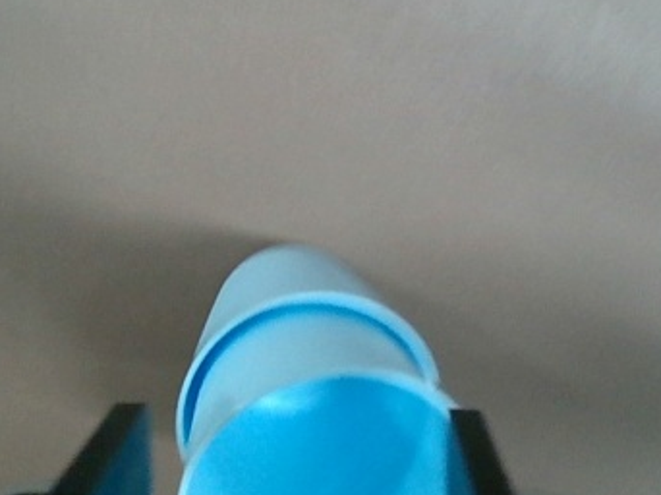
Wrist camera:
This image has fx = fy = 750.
[request] Determine whether the blue cup is within 0.2 metres of the end-effector fingertips. Reply YES or NO.
[reply] YES
